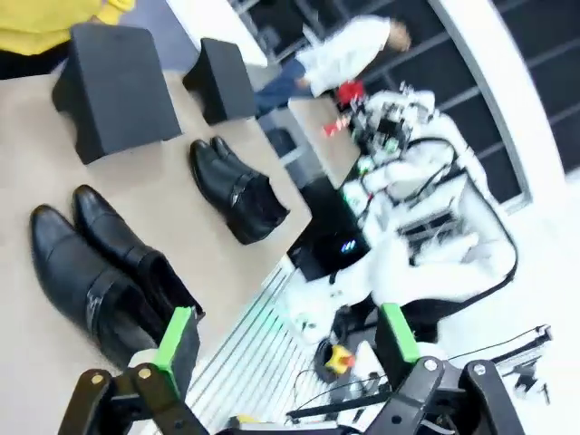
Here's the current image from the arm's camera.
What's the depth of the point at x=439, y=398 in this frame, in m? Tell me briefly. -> Close to 0.09 metres.
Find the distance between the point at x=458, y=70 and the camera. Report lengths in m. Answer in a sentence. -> It's about 3.12 metres away.
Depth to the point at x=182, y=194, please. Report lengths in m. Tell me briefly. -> 0.65 metres.
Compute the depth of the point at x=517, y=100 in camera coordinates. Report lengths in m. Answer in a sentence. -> The depth is 2.71 metres.
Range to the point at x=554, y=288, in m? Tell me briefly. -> Around 2.04 metres.
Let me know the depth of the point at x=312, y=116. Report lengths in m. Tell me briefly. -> 2.00 metres, roughly.
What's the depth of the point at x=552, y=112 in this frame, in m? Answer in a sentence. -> It's about 2.62 metres away.
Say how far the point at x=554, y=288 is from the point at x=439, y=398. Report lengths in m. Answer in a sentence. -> It's about 2.93 metres.
